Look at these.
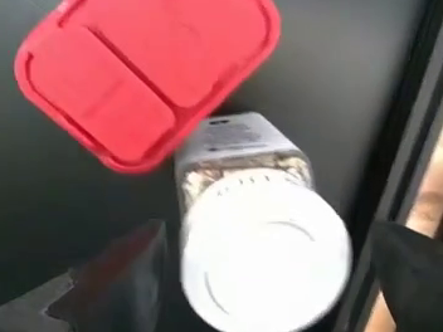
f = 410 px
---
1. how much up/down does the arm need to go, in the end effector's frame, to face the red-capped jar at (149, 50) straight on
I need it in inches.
1.9 in up
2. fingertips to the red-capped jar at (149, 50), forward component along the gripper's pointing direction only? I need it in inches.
0.7 in
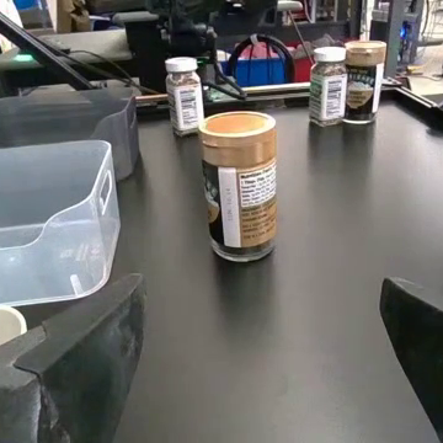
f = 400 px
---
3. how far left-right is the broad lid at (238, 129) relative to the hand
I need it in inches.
0.3 in left
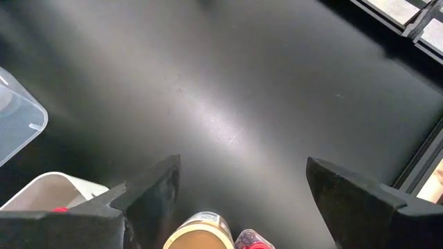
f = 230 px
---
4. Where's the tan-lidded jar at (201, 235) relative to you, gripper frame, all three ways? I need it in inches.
1.2 in left, then 3.2 in down, then 1.3 in forward
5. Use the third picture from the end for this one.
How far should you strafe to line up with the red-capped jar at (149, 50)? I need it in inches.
1.3 in left
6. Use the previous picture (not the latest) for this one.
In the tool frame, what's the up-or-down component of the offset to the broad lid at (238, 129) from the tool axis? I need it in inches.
0.7 in up
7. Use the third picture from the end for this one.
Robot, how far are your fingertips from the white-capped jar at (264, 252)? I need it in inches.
0.4 in
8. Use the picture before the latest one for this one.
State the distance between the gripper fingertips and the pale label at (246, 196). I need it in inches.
7.9 in
